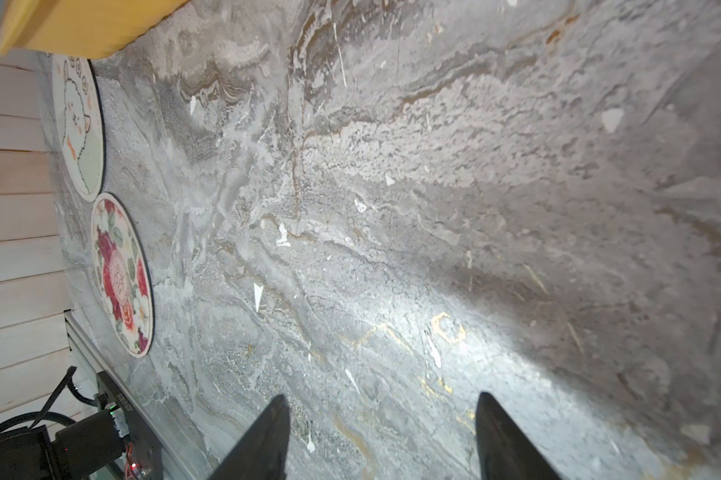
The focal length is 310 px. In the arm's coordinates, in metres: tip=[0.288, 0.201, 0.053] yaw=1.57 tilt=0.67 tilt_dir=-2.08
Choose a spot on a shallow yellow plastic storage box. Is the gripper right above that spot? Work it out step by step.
Shallow yellow plastic storage box: pixel (80, 10)
Where the gripper would land: (445, 353)
Offset right in the picture ≈ -0.216 m
Offset up in the picture ≈ 0.159 m
Picture right, in the arm's axes = (cos(yaw), sin(yaw)) = (cos(1.57), sin(1.57)) = (0.001, 1.000)
Picture up, in the arm's axes = (-sin(yaw), cos(yaw)) = (-1.000, 0.001)
Move = offset right × picture right + offset up × picture up = -0.216 × (0.001, 1.000) + 0.159 × (-1.000, 0.001) = (-0.159, -0.216) m
Target = tip + move = (0.288, 0.201) + (-0.159, -0.216) = (0.129, -0.015) m
Length of the move = √((-0.159)² + (-0.216)²) = 0.268 m
Lined up (within 0.02 m)? 0.268 ≥ 0.02, so no
